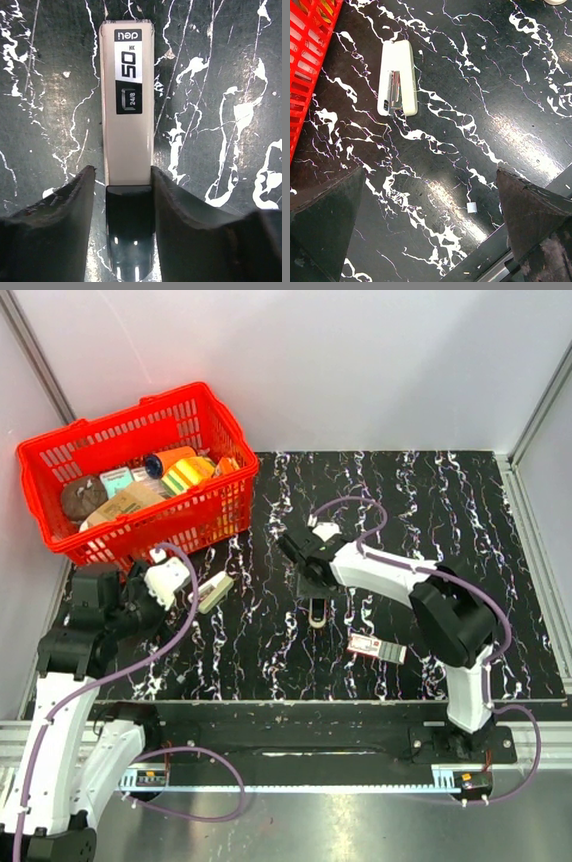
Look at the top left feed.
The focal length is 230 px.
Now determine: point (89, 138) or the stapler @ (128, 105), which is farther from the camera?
point (89, 138)
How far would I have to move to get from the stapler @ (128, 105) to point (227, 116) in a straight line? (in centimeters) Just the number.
8
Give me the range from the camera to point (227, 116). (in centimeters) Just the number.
16
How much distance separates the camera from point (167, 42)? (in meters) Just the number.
0.14
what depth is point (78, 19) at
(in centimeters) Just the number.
13
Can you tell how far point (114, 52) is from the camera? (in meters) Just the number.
0.12
